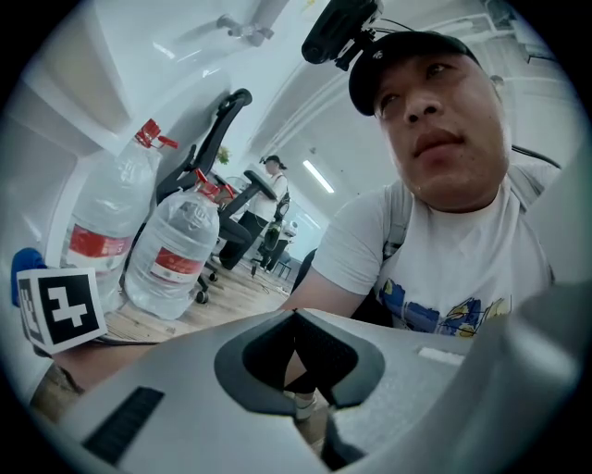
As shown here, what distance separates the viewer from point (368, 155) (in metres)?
2.569

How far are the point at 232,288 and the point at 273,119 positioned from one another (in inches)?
129.59

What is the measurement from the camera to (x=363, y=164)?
2.855 meters

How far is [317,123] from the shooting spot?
2366 mm

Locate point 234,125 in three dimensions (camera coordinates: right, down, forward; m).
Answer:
(-0.671, -1.222, 1.211)

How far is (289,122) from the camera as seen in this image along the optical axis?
2416 millimetres

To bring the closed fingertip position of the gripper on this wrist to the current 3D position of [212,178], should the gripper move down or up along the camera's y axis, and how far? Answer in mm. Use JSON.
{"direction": "up", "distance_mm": 547}

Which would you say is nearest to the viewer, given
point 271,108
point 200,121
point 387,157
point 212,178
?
point 200,121

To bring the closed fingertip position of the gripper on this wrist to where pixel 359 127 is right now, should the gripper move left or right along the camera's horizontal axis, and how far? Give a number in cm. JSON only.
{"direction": "right", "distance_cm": 117.4}

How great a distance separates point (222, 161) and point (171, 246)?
1.286m

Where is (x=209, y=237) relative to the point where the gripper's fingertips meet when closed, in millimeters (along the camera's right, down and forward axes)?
(-316, -54, 342)

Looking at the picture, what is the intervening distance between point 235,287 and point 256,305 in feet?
0.851

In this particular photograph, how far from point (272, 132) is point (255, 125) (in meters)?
1.061

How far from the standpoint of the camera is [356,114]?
1.871 metres

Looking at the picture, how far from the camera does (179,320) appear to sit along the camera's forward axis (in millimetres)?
405

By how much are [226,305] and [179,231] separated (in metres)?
0.612

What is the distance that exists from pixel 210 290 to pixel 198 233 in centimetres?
60.2

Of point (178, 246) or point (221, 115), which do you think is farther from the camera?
point (221, 115)

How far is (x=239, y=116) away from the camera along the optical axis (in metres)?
1.120

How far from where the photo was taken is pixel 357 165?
9.782 ft

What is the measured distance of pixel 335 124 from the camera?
2.245 meters

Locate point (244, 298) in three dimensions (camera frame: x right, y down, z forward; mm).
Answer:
(-419, 498, 1050)

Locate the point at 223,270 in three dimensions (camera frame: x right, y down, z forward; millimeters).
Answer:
(-779, 357, 1381)

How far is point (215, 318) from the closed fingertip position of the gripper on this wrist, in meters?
0.711

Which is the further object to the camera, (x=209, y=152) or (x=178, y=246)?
(x=209, y=152)

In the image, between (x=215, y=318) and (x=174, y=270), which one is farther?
(x=215, y=318)

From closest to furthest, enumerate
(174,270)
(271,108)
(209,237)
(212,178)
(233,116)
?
(174,270), (209,237), (233,116), (212,178), (271,108)
